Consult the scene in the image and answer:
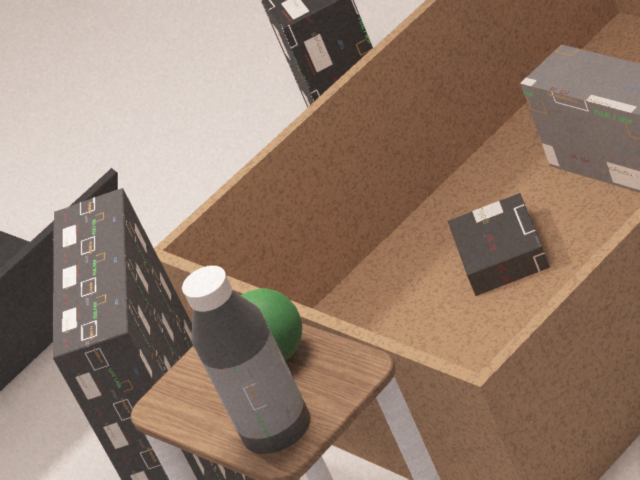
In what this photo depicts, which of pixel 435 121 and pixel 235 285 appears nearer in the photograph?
pixel 235 285

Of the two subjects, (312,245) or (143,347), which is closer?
(143,347)

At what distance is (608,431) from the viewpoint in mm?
1892

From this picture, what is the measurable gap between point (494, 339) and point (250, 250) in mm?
233

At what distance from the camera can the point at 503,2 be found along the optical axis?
7.436 ft

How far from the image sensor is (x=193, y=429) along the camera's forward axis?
5.476 ft

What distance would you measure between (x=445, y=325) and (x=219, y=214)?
0.22m

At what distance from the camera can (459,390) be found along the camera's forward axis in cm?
179.9

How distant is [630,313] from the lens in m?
1.88

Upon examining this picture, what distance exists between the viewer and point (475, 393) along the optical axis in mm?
1784

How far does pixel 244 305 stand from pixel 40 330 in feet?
2.36

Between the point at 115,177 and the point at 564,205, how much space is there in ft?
1.35

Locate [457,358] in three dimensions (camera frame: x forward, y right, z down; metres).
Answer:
(2.067, 0.120, 0.103)

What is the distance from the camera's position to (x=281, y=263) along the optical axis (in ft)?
7.05

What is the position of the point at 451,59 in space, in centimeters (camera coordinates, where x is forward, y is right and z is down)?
(223.6, 12.4, -17.0)

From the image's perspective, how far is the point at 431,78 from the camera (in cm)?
222.4

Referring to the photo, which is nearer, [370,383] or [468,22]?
[370,383]
